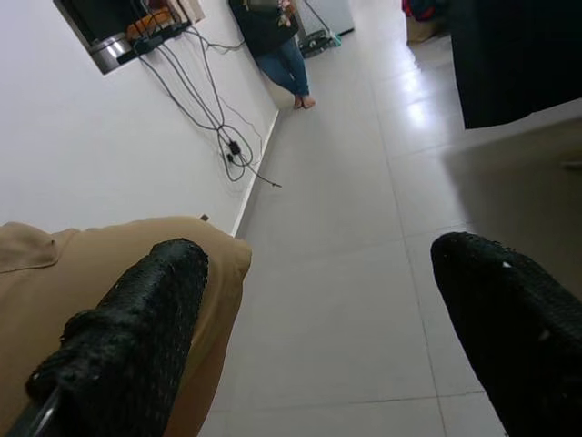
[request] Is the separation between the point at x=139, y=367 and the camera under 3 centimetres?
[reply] no
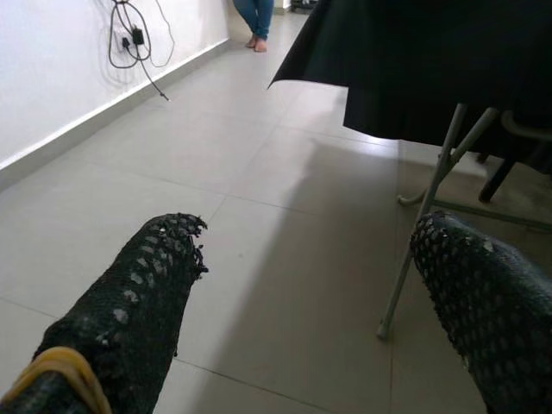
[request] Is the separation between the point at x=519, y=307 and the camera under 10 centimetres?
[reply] yes
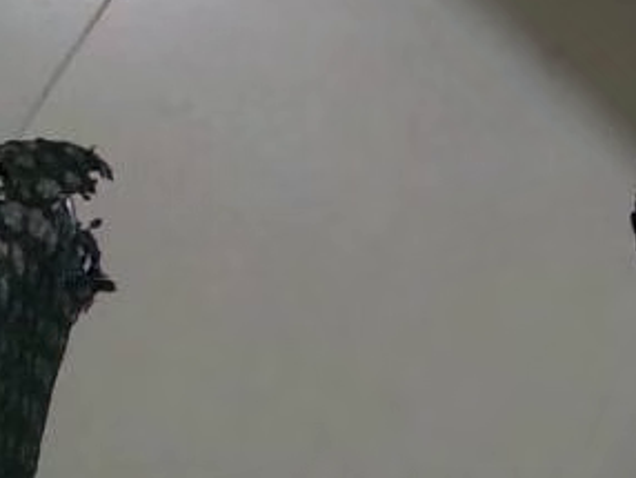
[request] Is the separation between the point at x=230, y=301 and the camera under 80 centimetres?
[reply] yes
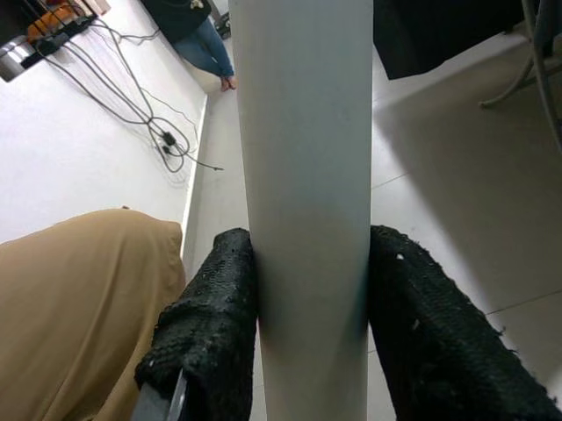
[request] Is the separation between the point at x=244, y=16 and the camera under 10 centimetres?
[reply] yes
